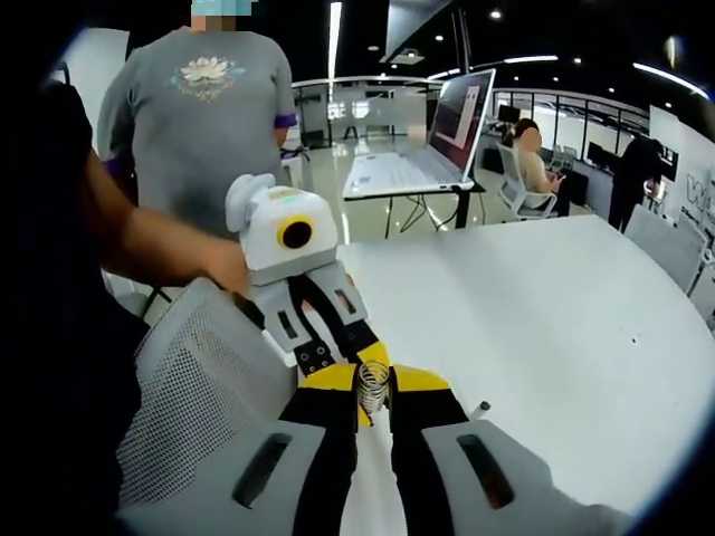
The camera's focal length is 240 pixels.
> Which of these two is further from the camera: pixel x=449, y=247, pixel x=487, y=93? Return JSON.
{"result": "pixel x=449, y=247"}
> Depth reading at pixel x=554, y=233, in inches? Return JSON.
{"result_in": 22.1}
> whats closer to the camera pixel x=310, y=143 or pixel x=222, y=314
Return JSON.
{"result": "pixel x=222, y=314"}
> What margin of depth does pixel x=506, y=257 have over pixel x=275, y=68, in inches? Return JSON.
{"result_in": 5.3}
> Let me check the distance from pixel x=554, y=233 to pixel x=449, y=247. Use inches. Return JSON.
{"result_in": 15.5}
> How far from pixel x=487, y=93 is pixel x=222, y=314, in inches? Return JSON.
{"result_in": 20.9}
